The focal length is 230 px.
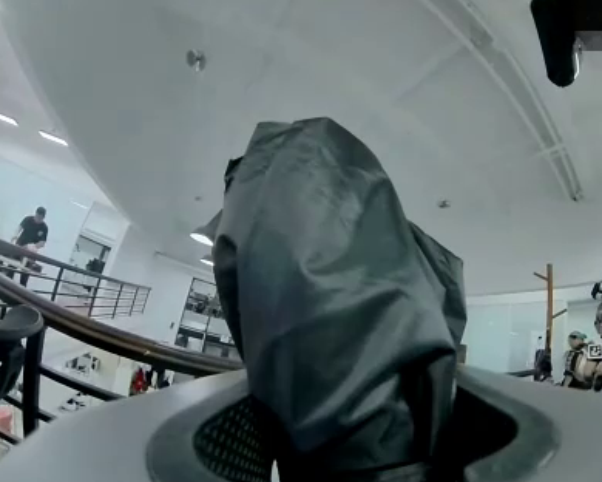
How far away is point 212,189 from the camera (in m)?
5.032

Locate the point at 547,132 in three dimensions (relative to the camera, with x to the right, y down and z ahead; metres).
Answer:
(2.634, -1.317, 1.562)

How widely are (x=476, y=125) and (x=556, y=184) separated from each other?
5.745 ft

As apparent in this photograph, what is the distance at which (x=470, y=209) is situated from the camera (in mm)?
3554

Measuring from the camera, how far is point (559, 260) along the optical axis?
2147mm

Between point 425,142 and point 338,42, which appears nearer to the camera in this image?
point 338,42

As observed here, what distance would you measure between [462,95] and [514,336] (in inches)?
214.76

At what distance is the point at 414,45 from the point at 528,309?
593.9 cm

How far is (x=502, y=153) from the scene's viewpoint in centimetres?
226.0

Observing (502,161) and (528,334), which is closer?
(502,161)

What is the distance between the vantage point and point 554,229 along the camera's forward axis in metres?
2.330

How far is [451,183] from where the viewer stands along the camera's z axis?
317.5 cm

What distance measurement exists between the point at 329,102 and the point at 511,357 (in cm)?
643.3

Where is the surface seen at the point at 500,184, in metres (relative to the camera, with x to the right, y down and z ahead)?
(3.030, -0.949, 2.727)

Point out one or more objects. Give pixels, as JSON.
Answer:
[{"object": "umbrella", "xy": [332, 311]}]

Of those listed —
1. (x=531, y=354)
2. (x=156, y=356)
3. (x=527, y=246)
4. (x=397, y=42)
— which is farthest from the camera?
(x=531, y=354)

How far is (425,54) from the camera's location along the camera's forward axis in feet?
5.717

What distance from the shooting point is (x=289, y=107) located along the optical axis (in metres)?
2.963
